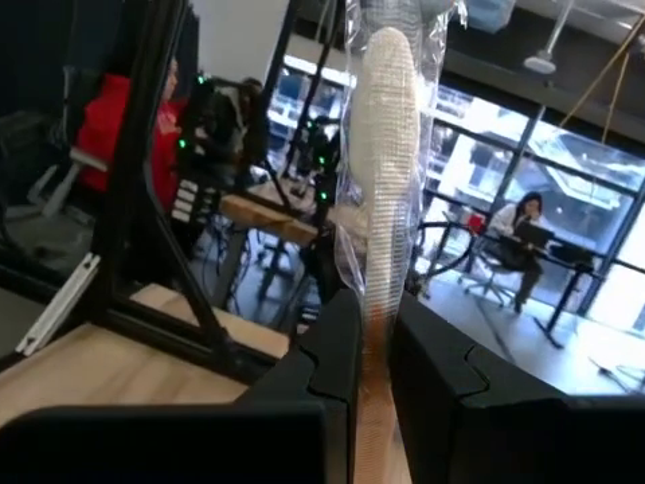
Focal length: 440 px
<question>how far apart pixel <476, 49> and the wrapped toothbrush at <387, 148>
[cm]</question>
<answer>431 cm</answer>
<question>Of the two, pixel <586, 168> and the wrapped toothbrush at <387, 148>, which is closest to the camera?</question>
<answer>the wrapped toothbrush at <387, 148></answer>
<question>From where this photo was taken, how far away is pixel <476, 49>, in cm?</question>
<answer>382 cm</answer>
<question>How much distance separates the camera from pixel <614, 123>, in cm?</question>
<answer>381 cm</answer>
